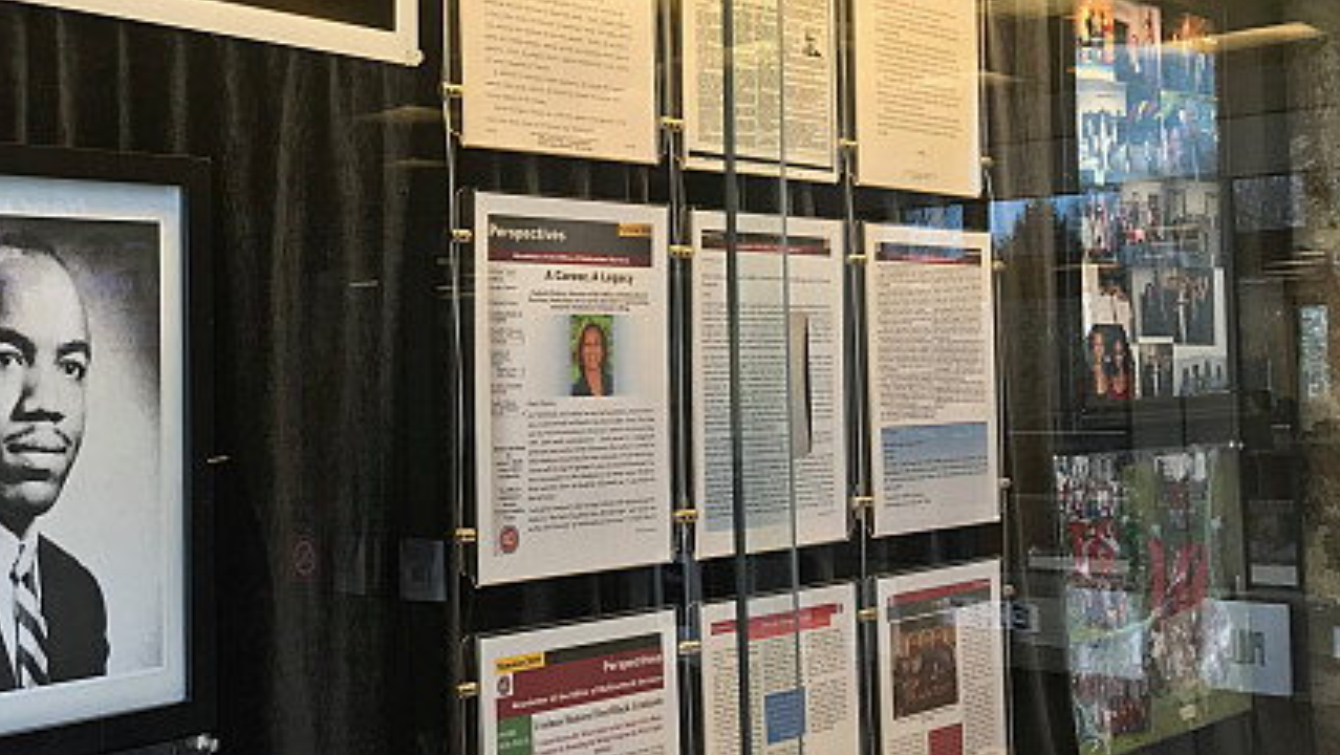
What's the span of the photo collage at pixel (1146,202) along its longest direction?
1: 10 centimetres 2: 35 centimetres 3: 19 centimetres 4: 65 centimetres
2
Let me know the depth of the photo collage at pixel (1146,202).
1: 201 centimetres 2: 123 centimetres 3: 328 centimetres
1
